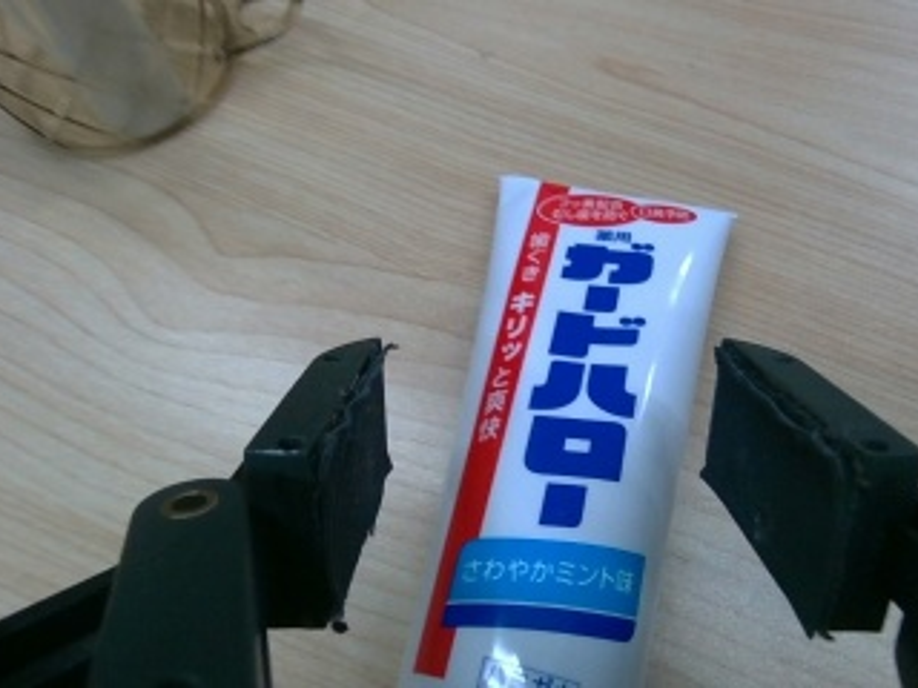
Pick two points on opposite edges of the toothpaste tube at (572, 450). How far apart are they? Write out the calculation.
Real size ≈ 4.0 cm
Edge pixels: (466, 429), (675, 472)
Apparent size = √((675 − 466)² + (472 − 429)²) = 213 px
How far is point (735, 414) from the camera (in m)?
0.092
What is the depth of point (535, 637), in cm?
9.5
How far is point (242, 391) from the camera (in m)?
0.152
